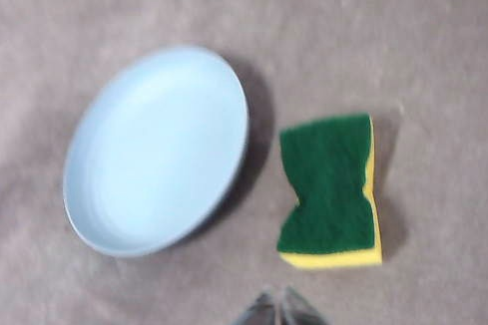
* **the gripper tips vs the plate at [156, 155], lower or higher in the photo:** Lower
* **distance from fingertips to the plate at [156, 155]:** 12.6 inches
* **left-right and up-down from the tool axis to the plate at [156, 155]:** Left 4.5 inches, down 1.1 inches
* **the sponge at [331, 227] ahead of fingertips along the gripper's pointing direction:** 5.9 inches
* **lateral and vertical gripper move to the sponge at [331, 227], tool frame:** Right 1.4 inches, down 1.6 inches
